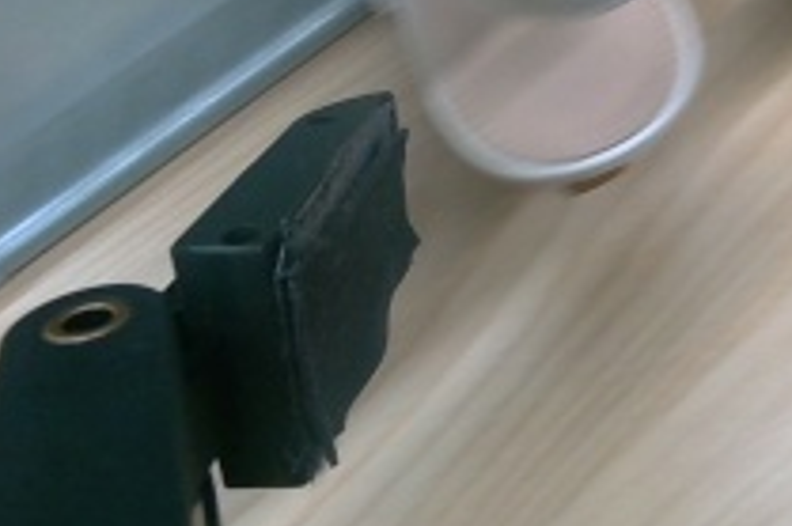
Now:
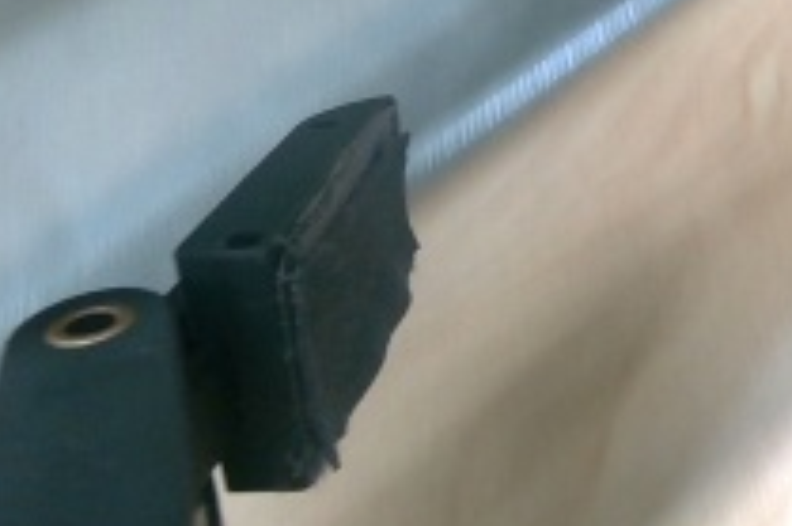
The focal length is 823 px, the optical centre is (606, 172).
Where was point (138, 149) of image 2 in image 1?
out of view
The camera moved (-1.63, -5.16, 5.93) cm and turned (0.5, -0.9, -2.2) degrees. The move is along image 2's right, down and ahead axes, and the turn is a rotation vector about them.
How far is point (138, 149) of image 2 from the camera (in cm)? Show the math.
In image 1: out of view, so can't triangulate
Depth ~ 17.3 cm
